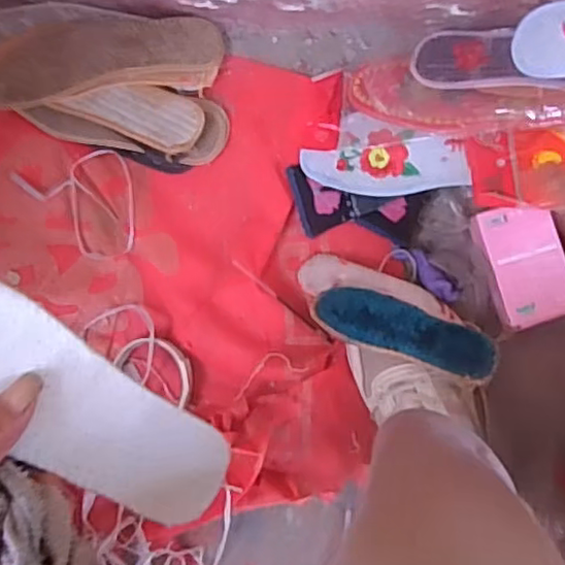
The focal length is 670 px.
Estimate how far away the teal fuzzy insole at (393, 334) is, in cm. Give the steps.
Edges: (314, 302), (496, 358)
Real span ≈ 16.9 cm
Span in pixels = √((496 − 314)² + (358 − 302)²) = 190 px
Depth = focal length × real span ÷ span in pixels = 670 × 16.9 ÷ 190 = 59.6 cm
